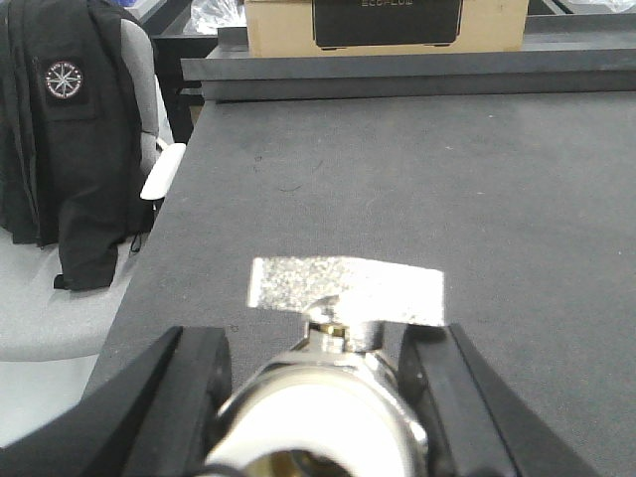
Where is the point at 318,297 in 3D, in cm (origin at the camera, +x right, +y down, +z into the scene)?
(0.2, 1.6, 9.9)

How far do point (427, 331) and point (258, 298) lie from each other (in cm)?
3.6

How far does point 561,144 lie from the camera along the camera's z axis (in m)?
0.74

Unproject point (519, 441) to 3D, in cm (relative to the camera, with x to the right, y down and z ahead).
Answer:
(3.1, 3.3, 7.4)

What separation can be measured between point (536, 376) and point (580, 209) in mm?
274

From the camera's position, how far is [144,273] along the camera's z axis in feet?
1.90

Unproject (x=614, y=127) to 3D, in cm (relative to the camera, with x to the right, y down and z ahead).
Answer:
(47.9, -14.6, 77.3)

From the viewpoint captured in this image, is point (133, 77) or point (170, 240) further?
point (133, 77)

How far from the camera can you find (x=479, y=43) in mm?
838

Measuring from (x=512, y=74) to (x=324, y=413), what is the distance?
89.4 centimetres

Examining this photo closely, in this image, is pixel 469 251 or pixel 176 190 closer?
pixel 469 251

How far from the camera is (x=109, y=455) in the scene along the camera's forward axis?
69 mm

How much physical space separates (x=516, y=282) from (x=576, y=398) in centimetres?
13.9

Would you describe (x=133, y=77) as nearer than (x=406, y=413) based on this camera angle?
No

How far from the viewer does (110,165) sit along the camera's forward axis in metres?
0.96

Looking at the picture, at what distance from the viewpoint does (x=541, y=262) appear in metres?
0.56

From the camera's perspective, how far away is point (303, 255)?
581 mm

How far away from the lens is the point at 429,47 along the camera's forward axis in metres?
0.83

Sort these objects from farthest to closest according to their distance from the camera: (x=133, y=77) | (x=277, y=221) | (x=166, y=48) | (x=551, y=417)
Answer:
(x=166, y=48), (x=133, y=77), (x=277, y=221), (x=551, y=417)

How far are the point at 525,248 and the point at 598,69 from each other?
0.46 metres

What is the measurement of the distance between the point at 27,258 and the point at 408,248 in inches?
28.99

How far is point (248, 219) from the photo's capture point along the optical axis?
0.65m

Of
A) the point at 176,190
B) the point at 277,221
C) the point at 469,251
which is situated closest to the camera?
the point at 469,251
